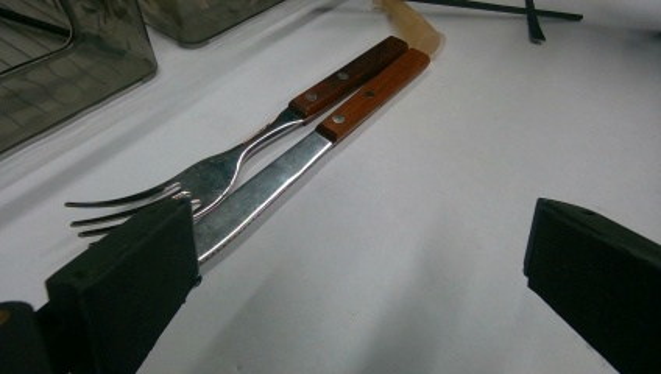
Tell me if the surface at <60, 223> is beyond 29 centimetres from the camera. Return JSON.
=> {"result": false}
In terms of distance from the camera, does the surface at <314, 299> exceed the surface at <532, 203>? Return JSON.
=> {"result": false}
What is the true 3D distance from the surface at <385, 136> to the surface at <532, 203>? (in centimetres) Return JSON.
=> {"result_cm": 7.7}
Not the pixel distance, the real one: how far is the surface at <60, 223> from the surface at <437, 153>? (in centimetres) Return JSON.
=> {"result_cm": 16.6}
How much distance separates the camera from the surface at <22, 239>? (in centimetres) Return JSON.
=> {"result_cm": 12.1}
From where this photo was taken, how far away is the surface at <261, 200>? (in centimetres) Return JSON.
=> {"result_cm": 13.9}
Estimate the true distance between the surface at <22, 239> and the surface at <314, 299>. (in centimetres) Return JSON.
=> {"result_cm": 10.8}
